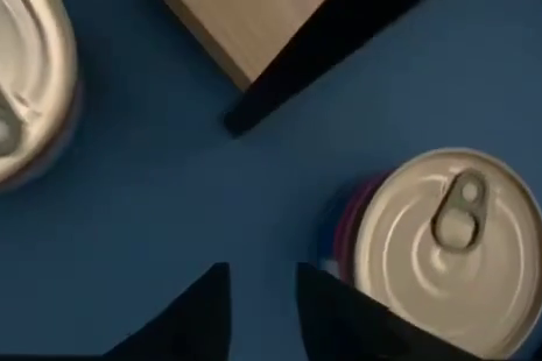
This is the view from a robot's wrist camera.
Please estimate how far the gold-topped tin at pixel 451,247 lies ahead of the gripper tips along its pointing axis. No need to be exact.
About 3 cm, forward only.
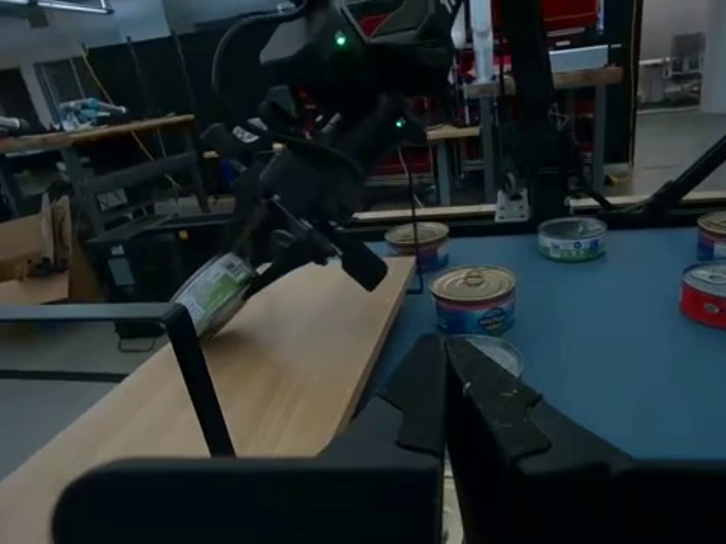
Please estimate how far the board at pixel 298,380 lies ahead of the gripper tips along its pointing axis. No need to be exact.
About 21 cm, forward only.
